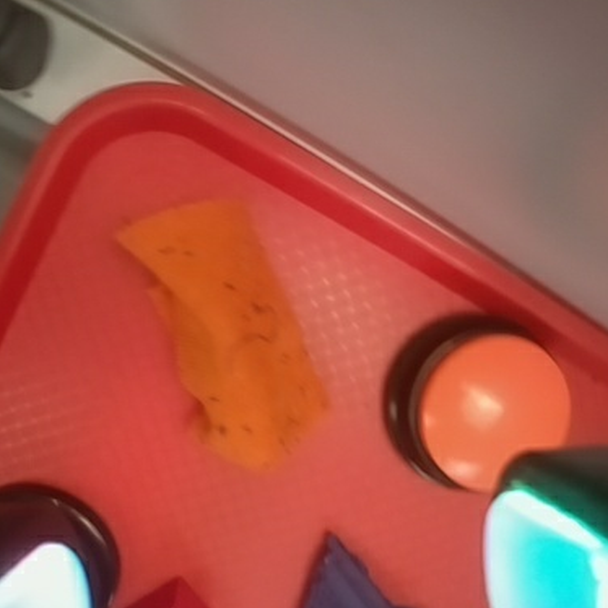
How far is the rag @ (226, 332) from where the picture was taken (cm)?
20.2 cm
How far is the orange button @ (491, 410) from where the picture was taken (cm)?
24.2 cm
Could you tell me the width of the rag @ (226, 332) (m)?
0.053 m
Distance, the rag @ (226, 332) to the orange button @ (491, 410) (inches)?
5.0 in
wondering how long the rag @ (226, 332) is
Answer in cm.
10.7 cm
